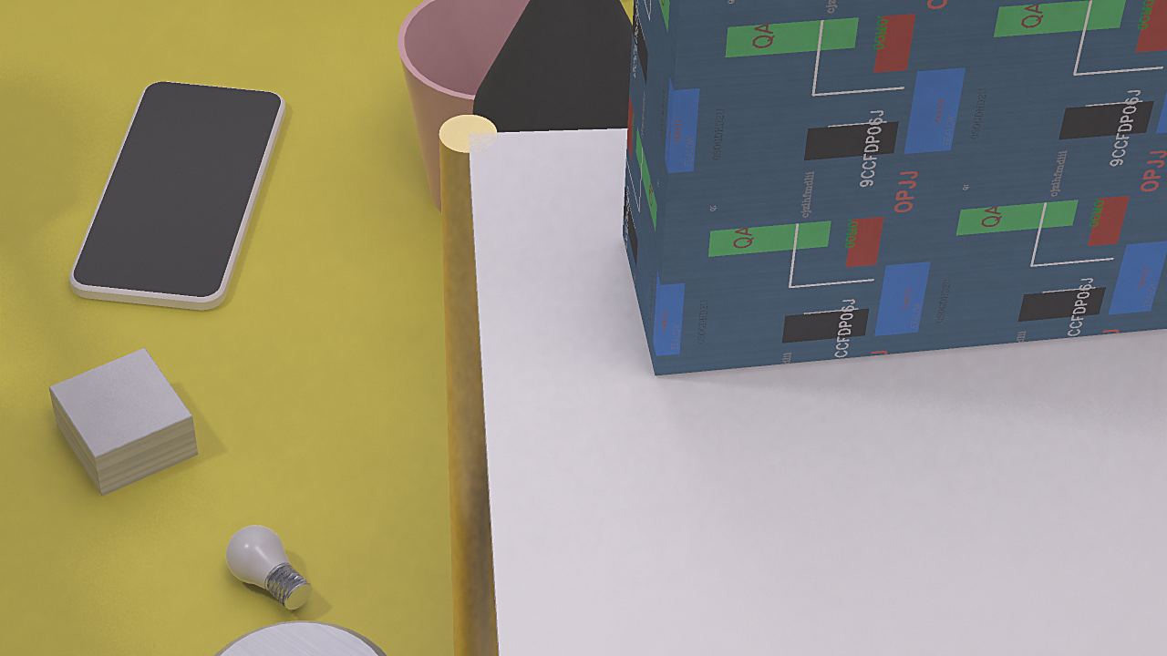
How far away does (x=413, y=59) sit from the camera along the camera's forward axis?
1.080m

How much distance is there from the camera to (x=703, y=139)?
571 mm

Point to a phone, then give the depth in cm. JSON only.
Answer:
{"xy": [180, 197], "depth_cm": 110.7}

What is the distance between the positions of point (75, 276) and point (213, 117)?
0.408 ft

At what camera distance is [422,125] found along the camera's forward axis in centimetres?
107.1

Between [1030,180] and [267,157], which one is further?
[267,157]

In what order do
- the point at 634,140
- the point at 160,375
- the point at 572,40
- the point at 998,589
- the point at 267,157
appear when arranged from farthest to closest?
the point at 267,157 > the point at 160,375 > the point at 572,40 > the point at 634,140 > the point at 998,589

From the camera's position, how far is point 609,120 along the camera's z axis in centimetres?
85.4

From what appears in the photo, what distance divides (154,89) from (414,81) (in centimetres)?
17.9

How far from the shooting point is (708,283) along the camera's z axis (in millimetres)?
607

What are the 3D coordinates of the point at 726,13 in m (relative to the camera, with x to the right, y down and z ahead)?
(0.033, -0.074, 0.543)

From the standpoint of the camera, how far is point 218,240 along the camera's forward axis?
1087 mm

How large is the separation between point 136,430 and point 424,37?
0.779ft

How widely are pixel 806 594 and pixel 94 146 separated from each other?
65.6cm

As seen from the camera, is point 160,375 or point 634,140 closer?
point 634,140

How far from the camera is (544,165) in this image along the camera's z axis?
69.0 centimetres

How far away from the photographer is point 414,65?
1.082 m

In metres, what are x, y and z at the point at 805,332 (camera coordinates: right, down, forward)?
(0.060, 0.001, 0.626)
